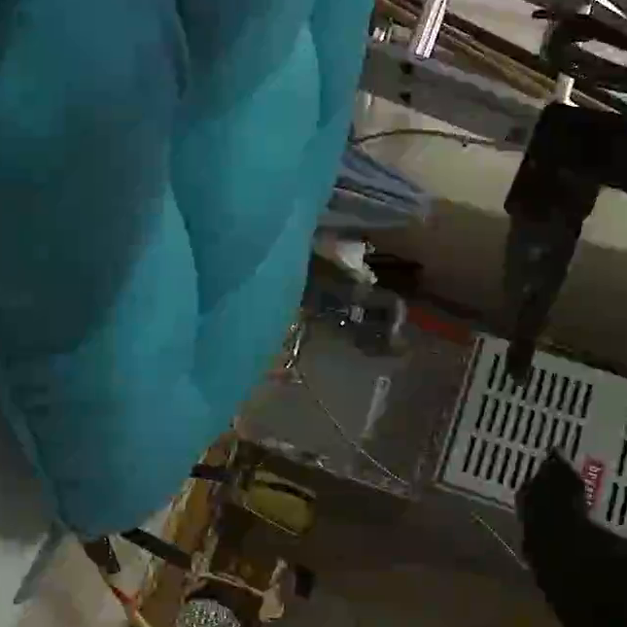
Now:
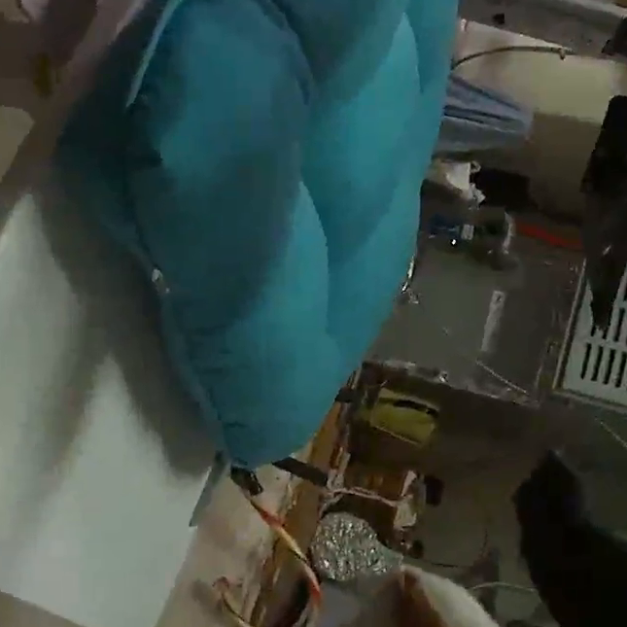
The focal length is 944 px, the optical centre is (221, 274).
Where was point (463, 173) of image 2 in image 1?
[356, 252]
